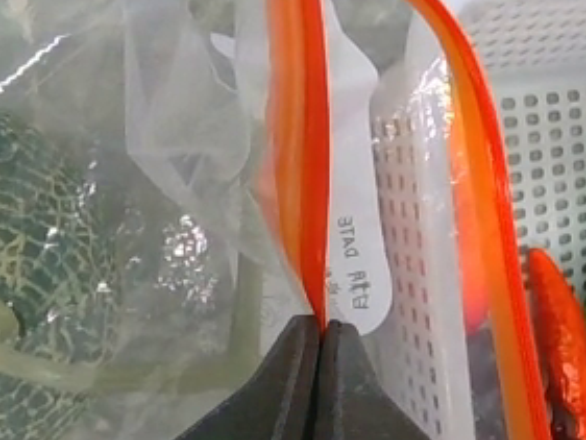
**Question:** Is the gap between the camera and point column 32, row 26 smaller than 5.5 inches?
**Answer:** no

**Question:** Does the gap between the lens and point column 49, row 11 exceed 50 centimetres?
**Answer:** no

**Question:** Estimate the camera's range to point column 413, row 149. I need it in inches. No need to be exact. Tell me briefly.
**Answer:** The depth of point column 413, row 149 is 11 inches.

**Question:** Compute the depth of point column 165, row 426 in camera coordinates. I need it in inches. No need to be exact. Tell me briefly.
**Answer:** The estimated depth of point column 165, row 426 from the camera is 13 inches.

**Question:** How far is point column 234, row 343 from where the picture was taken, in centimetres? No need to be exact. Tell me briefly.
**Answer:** Point column 234, row 343 appears at a camera distance of 36 centimetres.

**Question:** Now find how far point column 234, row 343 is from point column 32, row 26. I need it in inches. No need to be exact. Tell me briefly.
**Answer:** As the crow flies, point column 32, row 26 to point column 234, row 343 is 6 inches.

